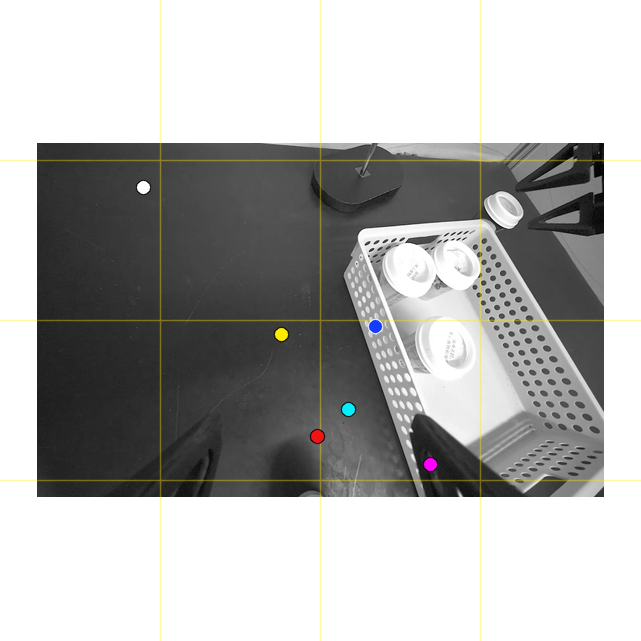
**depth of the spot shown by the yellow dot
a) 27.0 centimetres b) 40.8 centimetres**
a

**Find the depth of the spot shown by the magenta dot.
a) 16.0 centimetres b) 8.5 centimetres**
b

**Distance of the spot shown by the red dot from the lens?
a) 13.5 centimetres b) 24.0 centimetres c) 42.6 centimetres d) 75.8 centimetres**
b

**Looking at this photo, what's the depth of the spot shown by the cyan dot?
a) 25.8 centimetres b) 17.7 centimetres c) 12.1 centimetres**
a

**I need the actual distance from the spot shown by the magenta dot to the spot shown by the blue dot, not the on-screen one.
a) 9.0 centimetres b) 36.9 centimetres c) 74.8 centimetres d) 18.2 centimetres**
d

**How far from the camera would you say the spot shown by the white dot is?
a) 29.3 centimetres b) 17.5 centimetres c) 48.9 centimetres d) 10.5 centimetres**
a

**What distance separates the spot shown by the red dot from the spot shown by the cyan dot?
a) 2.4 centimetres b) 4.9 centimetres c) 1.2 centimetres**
b

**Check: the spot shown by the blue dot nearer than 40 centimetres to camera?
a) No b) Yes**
b

